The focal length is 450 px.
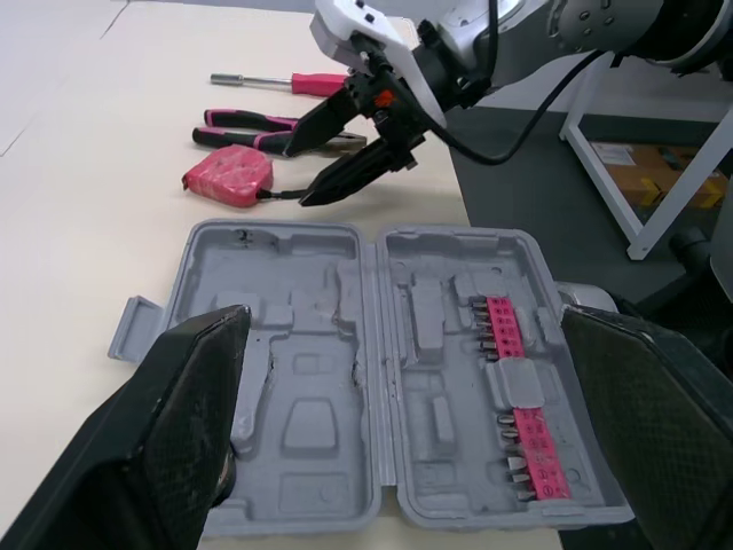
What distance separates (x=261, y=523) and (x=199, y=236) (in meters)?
0.186

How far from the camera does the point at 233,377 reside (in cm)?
8.9

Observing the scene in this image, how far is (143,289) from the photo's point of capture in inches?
11.61

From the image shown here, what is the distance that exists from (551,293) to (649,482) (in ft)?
0.788

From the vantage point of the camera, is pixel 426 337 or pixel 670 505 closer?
pixel 670 505

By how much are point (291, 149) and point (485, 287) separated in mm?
193

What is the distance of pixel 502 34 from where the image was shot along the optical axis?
0.905ft

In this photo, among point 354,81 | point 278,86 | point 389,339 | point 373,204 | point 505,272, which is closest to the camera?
point 389,339

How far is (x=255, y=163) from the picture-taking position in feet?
1.221

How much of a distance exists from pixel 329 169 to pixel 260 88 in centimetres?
22.7

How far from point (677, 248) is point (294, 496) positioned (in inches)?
22.92

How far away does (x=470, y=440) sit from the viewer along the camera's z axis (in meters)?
0.245

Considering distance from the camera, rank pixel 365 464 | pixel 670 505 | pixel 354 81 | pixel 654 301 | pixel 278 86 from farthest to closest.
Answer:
pixel 654 301, pixel 278 86, pixel 354 81, pixel 365 464, pixel 670 505

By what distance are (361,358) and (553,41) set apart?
228 millimetres

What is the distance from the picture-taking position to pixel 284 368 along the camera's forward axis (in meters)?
0.264

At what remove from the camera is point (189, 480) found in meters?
0.067

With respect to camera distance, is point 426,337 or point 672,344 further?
point 426,337

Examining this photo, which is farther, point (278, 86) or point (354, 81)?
point (278, 86)

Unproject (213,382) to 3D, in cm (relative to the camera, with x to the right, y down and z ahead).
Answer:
(-2.6, 1.8, 7.7)

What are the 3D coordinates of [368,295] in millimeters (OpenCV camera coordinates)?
(0, 12, 285)

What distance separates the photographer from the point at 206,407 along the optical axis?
7.3 cm

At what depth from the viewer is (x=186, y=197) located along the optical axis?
1.180 ft

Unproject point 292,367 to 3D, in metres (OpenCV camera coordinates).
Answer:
(-0.044, 0.053, 0.265)
